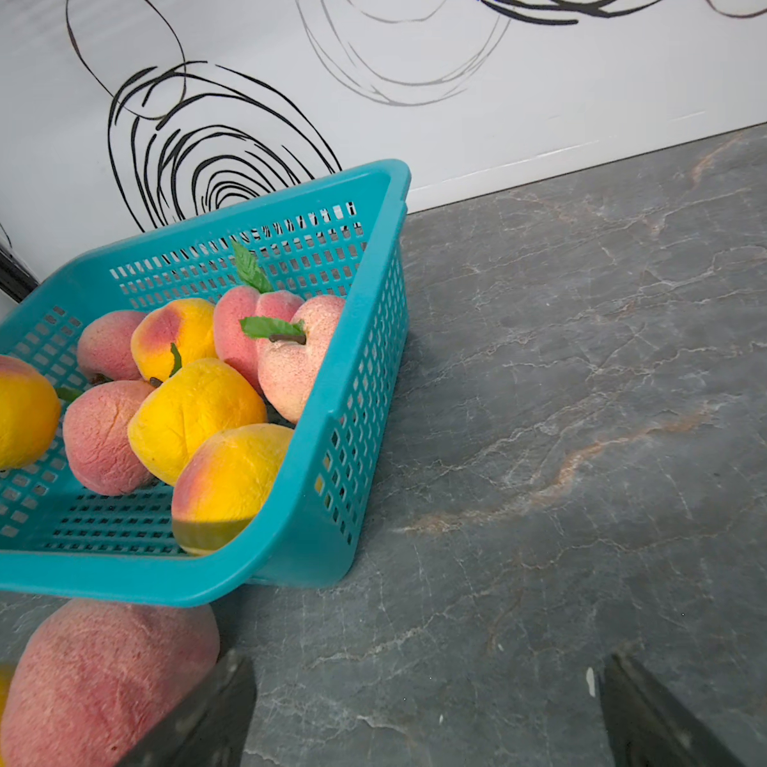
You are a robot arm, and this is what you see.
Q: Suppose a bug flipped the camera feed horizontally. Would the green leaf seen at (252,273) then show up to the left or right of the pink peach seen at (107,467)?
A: left
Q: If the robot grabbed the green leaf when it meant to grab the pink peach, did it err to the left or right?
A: right
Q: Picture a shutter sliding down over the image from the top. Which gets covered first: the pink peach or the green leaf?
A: the green leaf
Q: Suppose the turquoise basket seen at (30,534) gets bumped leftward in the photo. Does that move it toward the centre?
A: no
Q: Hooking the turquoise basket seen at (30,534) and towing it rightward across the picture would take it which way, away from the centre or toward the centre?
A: toward the centre
